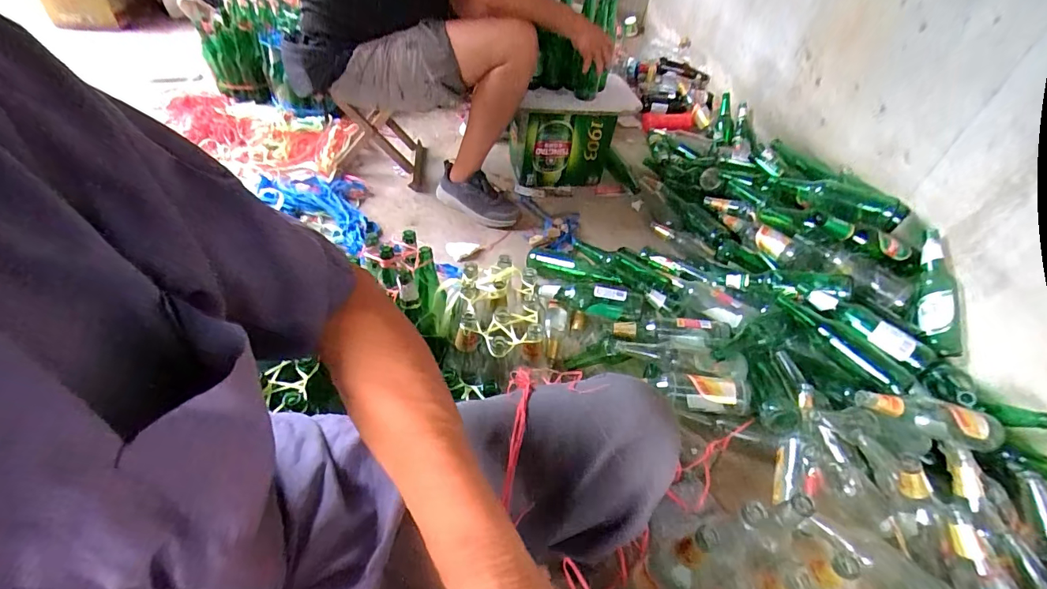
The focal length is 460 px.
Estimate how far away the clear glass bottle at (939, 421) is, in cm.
80.0
